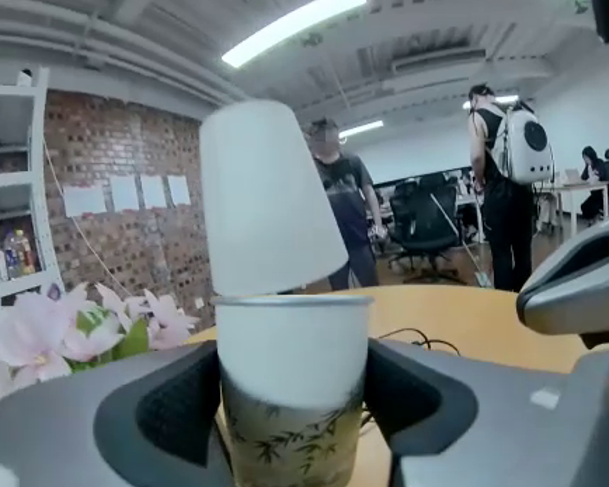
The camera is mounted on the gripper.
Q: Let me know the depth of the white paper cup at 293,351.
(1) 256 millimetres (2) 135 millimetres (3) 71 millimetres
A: 3
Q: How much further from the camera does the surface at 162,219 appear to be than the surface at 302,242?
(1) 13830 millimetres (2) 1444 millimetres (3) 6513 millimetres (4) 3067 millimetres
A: 2
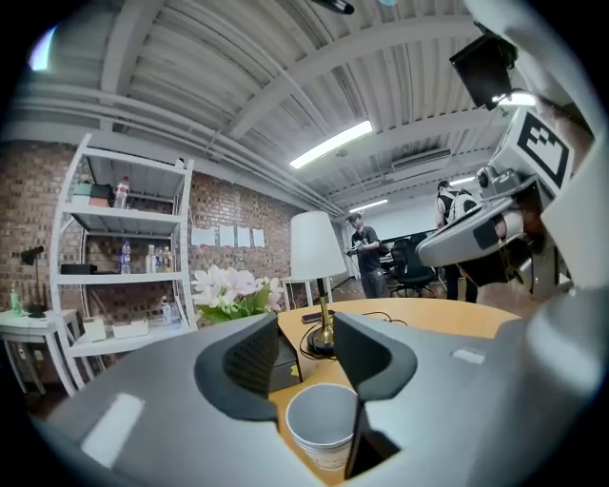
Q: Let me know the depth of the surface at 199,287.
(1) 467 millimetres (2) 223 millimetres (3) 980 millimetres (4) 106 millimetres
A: 2
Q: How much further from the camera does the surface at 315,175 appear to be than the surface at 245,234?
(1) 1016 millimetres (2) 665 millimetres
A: 2
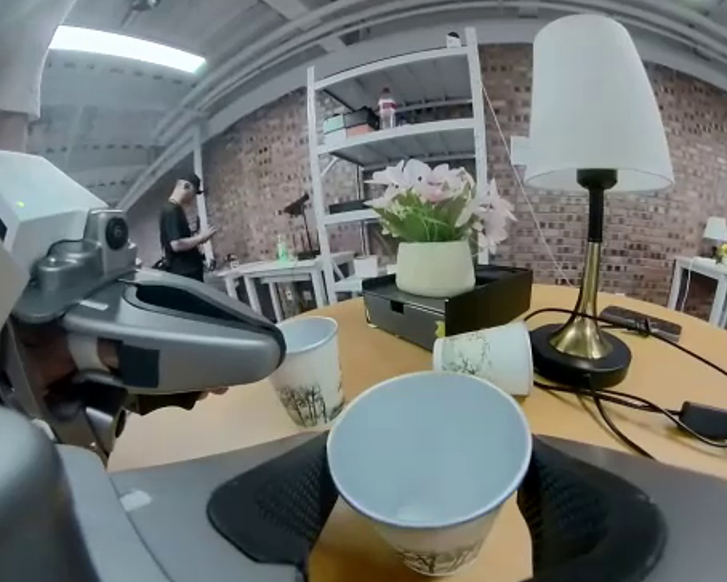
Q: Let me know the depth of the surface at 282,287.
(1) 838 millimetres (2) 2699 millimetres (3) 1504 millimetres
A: 2
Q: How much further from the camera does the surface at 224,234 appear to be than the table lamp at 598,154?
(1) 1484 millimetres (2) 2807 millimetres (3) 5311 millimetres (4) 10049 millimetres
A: 2
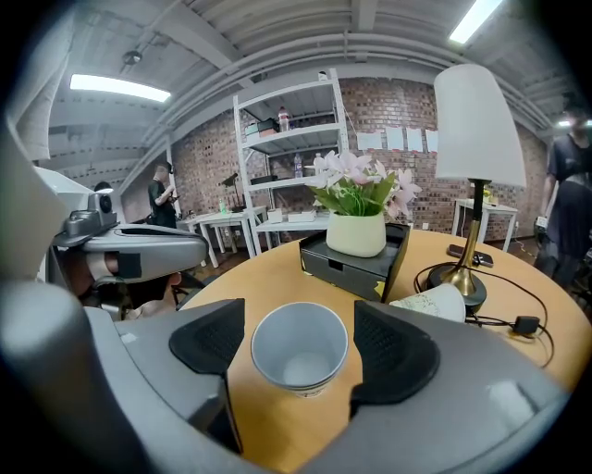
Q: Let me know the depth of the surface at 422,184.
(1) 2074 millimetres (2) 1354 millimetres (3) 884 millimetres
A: 2
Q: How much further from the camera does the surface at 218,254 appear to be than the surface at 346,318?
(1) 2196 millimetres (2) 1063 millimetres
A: 1
